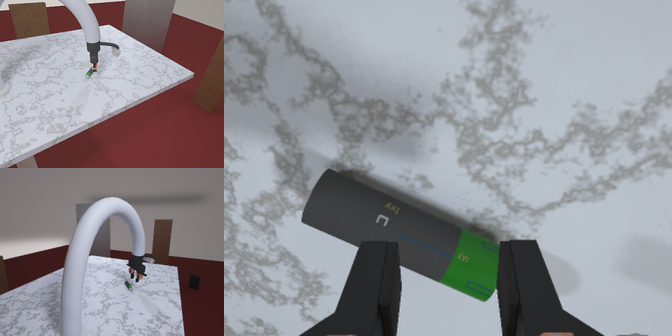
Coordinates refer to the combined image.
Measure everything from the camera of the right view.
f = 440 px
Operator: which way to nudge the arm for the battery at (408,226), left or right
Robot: The battery at (408,226) lies to the gripper's left.
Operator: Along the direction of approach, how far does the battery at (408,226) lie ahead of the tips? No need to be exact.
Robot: Moving straight along its axis, the tool tip reaches the level of the battery at (408,226) after 3 cm.
